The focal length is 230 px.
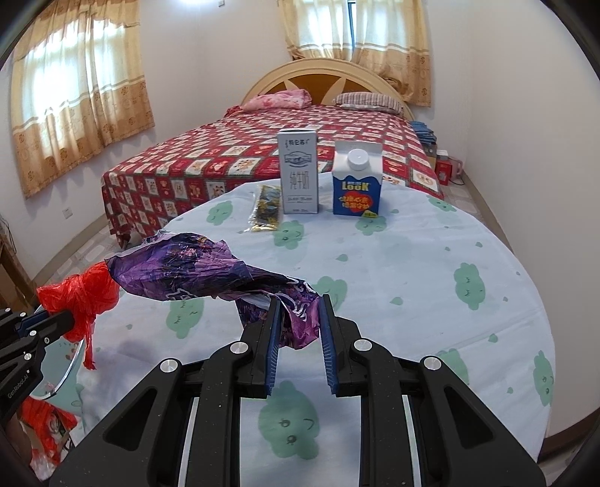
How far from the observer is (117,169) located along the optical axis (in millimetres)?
924

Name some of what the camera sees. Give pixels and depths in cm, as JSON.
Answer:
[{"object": "tall white milk carton", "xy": [299, 171], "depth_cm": 32.5}, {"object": "flat dark snack packet", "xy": [267, 208], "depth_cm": 35.1}, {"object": "crumpled purple wrapper", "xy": [195, 266], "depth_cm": 12.5}, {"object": "pale blue cloth", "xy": [412, 270], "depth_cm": 24.8}, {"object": "blue-and-white LOOK carton", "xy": [356, 184], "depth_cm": 31.9}]

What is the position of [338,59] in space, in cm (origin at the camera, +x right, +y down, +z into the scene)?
(42.5, -188.4, 175.0)

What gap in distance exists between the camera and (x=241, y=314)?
0.14 m

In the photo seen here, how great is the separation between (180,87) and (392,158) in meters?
2.71

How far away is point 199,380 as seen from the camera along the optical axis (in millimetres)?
63

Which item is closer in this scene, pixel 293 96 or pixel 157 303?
pixel 157 303

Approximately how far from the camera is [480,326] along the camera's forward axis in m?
0.17

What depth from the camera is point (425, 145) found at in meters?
1.69

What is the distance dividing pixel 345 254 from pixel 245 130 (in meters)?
1.10

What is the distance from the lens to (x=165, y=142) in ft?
4.17

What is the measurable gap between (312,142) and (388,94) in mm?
2180

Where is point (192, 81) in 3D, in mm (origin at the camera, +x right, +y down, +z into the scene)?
(-1292, -2052, 2128)

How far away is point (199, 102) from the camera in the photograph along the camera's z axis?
2.36 m

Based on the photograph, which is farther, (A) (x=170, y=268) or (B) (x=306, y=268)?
(B) (x=306, y=268)

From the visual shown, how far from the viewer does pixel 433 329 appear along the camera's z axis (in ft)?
0.61

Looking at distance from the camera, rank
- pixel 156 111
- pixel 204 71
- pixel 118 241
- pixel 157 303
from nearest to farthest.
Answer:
pixel 157 303 < pixel 118 241 < pixel 156 111 < pixel 204 71

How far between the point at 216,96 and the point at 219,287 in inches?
126.92
